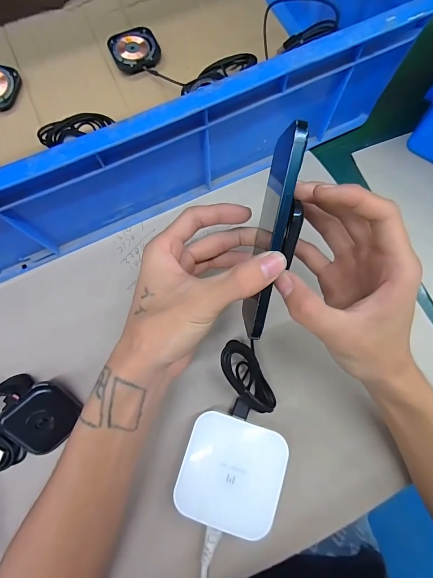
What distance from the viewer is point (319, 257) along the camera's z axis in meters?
0.254

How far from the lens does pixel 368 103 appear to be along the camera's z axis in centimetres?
35.9

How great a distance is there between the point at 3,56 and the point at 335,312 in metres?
0.519

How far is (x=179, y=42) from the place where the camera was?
15.91 inches

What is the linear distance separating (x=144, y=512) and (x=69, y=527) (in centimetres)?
10.0

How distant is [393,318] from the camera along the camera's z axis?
0.199 meters

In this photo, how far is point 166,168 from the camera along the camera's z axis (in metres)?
0.307

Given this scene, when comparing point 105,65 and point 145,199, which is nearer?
point 145,199

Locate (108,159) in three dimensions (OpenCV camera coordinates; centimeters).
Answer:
(-8.8, -10.5, 25.0)

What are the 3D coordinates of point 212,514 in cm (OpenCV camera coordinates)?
(-0.3, 19.4, 26.5)

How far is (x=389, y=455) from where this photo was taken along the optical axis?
291mm

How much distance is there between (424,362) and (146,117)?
1.174ft

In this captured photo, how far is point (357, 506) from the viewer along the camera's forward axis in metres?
0.286

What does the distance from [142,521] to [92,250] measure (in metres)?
0.278

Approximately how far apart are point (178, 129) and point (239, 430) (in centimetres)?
26.9

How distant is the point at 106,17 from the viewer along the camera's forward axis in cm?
41.9

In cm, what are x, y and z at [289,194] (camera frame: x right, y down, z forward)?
(4.5, -5.8, 18.9)

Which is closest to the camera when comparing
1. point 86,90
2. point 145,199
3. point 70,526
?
point 70,526

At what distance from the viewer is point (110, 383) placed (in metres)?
0.199

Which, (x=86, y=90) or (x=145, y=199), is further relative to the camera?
(x=86, y=90)

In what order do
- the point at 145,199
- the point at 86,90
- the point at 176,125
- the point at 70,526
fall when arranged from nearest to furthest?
1. the point at 70,526
2. the point at 176,125
3. the point at 145,199
4. the point at 86,90

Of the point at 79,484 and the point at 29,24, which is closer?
the point at 79,484

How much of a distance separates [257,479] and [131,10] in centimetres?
59.0
